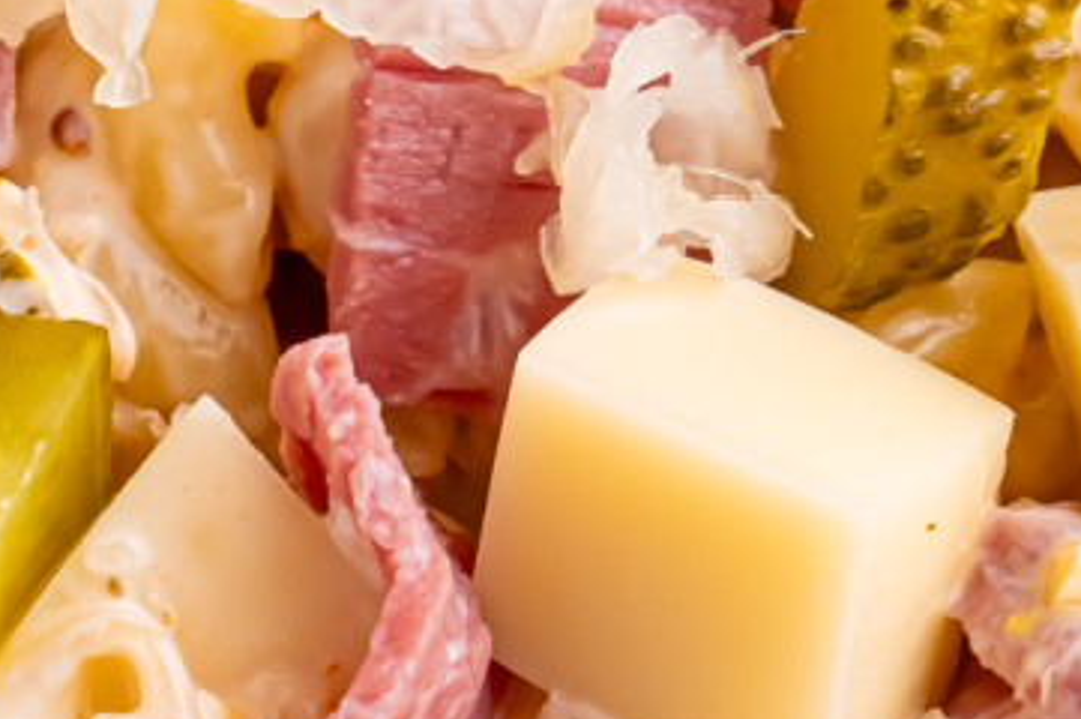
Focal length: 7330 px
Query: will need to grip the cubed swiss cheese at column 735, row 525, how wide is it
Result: Roughly 0.016 m
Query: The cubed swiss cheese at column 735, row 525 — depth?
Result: Roughly 0.256 m
